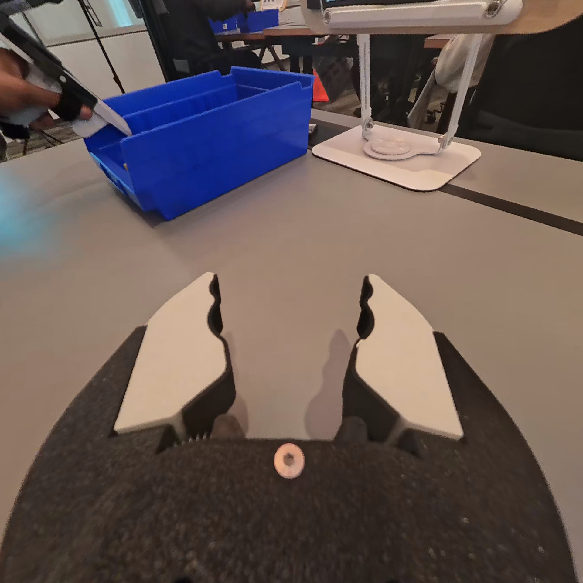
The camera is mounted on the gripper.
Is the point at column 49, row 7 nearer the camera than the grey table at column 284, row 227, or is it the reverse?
Pretty sure it's the grey table at column 284, row 227.
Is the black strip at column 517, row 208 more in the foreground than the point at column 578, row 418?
no
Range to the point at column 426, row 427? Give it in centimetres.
6 cm from the camera.
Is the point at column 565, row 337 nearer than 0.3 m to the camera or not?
yes
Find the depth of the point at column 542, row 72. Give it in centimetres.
It's about 70 cm away.
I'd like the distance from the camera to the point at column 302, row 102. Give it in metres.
It's 0.35 m away.
